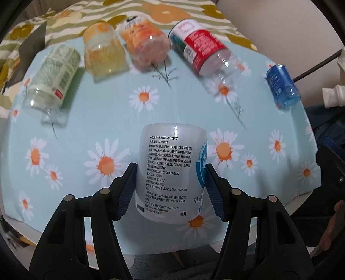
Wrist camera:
Is the camera closer to the spot at column 197, row 147 than to the spot at column 258, row 83? -> yes
Based on this photo, what's the distance between the spot at column 258, row 83 and the spot at column 210, row 232? Round it. Spell it out. -> twelve inches
Next: the spot at column 210, row 232 or the spot at column 269, row 47, which is closer to the camera? -> the spot at column 210, row 232
What's the depth of the spot at column 154, row 117 in this frame? Round it. Spell it out. -> seven inches
